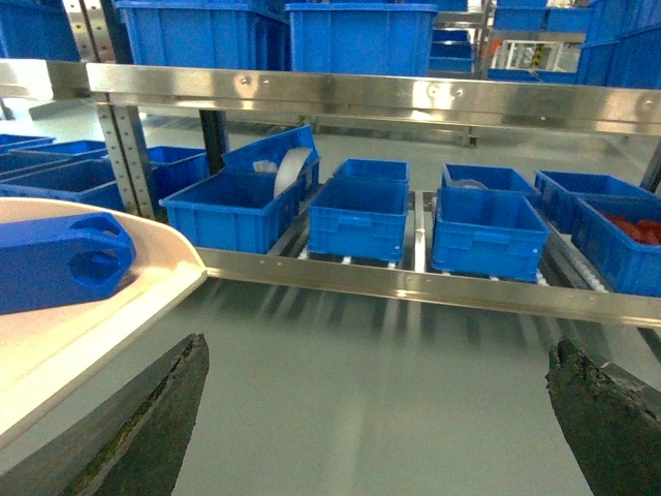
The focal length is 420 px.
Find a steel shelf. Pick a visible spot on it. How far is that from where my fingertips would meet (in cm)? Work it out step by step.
Where the fingertips would meet: at (375, 350), depth ≈ 10.1 cm
Steel shelf: at (413, 284), depth ≈ 125.9 cm
Forward = object depth − fingertip depth = 125.9 − 10.1 = 115.8 cm
Right of the fingertips ≈ 21.9 cm
Down from the fingertips ≈ 6.3 cm
Straight-line distance = √(forward² + right² + down²) = √(115.8² + 21.9² + 6.3²) = 118.0 cm
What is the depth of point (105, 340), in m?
0.24
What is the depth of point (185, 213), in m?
1.32
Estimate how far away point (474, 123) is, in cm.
96.8
